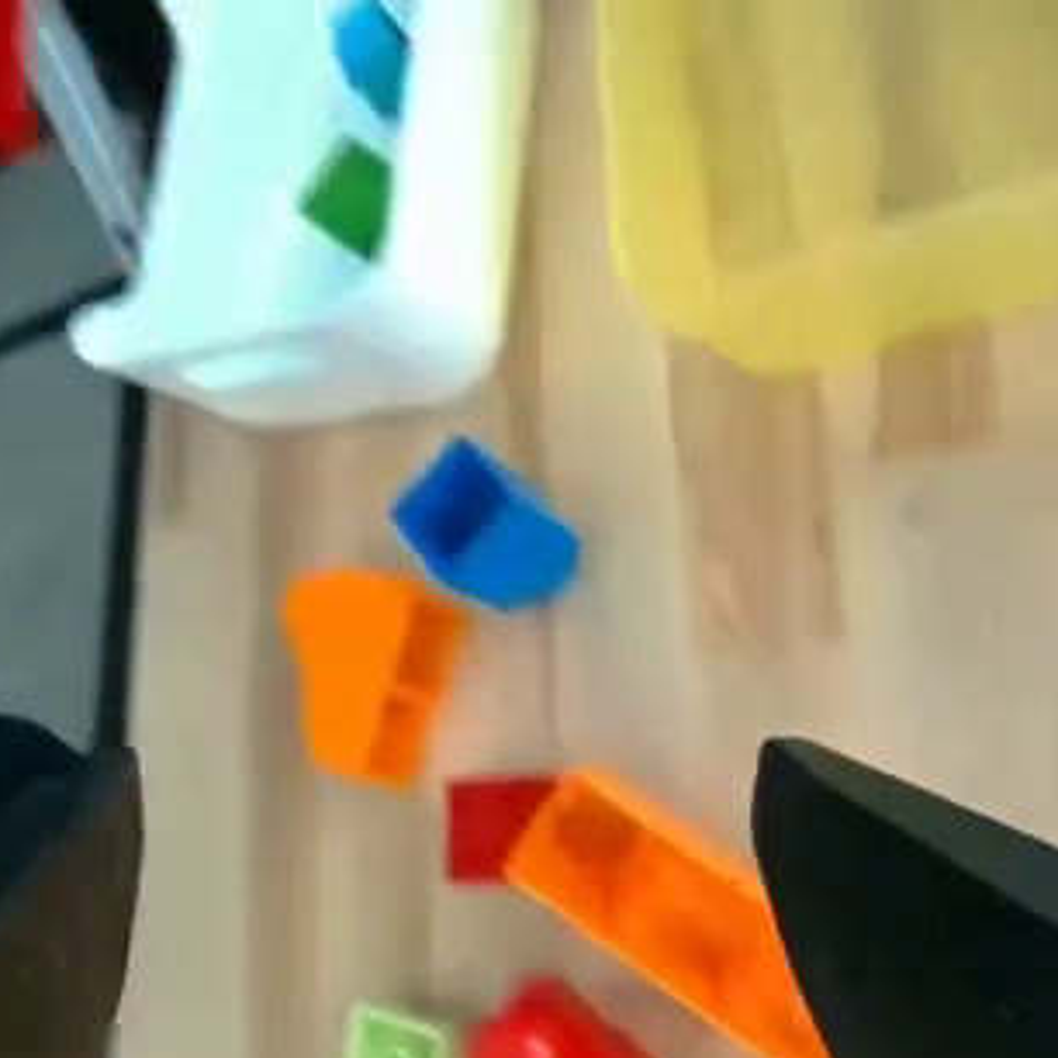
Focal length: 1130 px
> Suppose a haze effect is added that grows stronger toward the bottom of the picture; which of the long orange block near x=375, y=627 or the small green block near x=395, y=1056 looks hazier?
The small green block.
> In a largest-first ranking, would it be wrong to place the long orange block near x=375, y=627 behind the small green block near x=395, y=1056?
Yes.
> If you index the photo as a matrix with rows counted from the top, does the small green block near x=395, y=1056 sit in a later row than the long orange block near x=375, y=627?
Yes.
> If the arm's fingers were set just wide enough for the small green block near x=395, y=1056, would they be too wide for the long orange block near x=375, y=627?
No.
